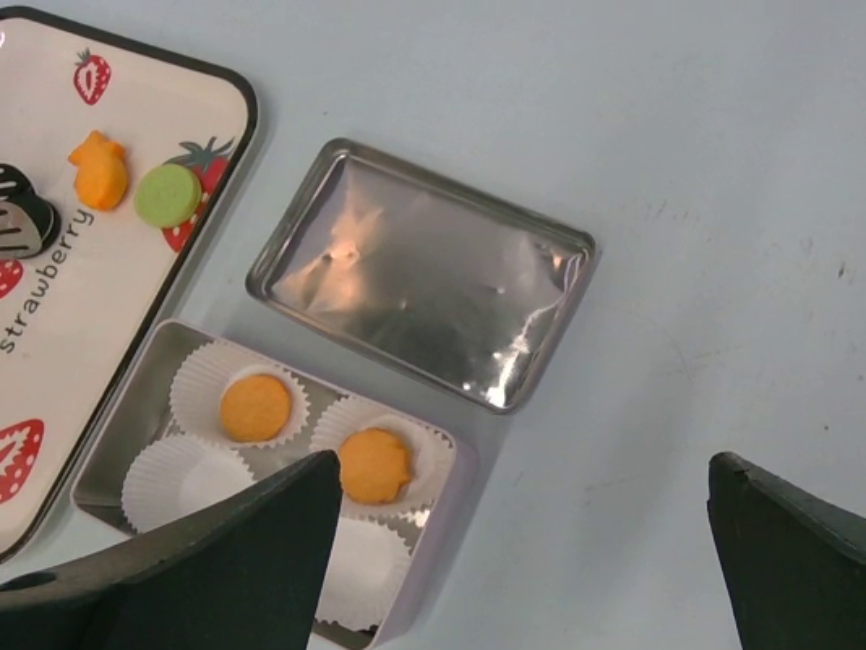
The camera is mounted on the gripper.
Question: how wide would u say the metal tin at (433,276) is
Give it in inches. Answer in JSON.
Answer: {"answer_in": 4.7}

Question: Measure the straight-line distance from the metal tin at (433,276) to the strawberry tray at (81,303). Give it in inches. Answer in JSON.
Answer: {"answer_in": 9.4}

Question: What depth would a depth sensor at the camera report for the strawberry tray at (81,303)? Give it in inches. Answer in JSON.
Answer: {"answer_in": 16.3}

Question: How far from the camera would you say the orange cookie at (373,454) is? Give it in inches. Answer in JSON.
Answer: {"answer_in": 13.5}

